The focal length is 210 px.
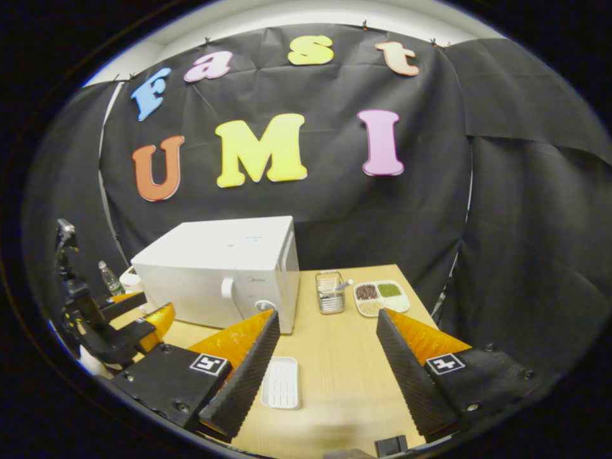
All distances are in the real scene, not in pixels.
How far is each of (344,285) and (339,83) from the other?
82.5 centimetres

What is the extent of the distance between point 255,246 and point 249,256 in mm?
49

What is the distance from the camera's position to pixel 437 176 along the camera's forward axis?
0.693 meters

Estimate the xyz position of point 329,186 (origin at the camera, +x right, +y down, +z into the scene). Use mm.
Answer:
(86, -184, 749)

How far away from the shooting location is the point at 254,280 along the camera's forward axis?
1.204 feet

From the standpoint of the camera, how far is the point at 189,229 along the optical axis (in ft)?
2.031

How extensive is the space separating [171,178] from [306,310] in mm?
771

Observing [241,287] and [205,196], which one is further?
[205,196]

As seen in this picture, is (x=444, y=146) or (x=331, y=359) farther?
(x=444, y=146)

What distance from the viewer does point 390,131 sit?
0.650m

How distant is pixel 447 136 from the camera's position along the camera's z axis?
2.045 feet

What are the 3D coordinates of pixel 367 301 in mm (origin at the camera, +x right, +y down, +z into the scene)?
(175, 236, 538)

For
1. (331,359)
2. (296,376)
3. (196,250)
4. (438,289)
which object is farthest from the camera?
(438,289)

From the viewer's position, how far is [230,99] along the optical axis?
2.100ft

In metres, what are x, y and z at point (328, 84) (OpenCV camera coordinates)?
(0.073, -0.655, 0.612)

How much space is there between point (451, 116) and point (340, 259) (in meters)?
0.894

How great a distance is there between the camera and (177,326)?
1.499ft

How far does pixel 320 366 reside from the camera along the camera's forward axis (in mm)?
350

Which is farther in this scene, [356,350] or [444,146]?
[444,146]

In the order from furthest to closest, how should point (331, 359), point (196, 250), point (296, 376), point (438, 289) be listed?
point (438, 289), point (196, 250), point (331, 359), point (296, 376)

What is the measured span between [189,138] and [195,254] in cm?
58.4

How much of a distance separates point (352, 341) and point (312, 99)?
911mm

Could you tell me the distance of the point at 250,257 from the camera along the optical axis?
0.399m
